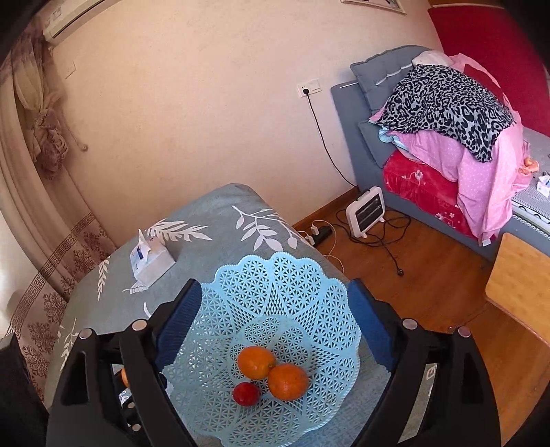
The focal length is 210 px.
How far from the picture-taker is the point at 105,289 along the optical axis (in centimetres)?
44.1

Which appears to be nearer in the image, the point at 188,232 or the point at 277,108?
the point at 188,232

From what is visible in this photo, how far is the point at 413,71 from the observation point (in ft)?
3.02

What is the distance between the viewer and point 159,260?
15.48 inches

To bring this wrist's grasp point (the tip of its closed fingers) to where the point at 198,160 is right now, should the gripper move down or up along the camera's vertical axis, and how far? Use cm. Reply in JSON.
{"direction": "up", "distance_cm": 39.9}

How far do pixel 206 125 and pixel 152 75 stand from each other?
0.46 metres

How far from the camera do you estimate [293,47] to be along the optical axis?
0.99m

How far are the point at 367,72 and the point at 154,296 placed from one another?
1528 mm

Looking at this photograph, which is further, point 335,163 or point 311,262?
point 335,163

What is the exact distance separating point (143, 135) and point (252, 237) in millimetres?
989

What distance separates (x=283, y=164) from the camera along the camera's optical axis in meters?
1.30

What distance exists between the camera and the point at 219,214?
50.7cm

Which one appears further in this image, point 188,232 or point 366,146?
point 366,146

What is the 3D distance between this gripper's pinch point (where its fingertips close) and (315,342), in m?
0.12

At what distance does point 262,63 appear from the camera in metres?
0.99

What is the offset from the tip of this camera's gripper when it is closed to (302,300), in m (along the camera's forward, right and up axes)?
(0.096, 0.033, -0.047)

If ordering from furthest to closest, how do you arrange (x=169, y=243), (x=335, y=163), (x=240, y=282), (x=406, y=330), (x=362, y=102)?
(x=335, y=163)
(x=362, y=102)
(x=169, y=243)
(x=240, y=282)
(x=406, y=330)

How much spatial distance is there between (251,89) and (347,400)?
132.0cm

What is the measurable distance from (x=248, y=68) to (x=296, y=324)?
1.28 meters

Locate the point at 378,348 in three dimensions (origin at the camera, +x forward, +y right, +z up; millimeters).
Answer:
(70, 44, -51)

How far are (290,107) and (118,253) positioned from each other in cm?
119.5

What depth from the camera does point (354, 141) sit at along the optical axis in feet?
4.30

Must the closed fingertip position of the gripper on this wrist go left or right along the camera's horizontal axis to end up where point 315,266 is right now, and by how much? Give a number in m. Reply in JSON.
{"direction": "right", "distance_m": 0.041}

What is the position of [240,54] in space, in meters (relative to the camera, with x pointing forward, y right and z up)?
(0.919, -0.185, 0.987)

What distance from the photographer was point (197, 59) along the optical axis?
848mm

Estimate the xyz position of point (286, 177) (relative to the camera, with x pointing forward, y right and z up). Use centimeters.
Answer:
(134.5, 9.0, 30.8)

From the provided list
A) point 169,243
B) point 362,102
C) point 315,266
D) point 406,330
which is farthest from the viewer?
point 362,102
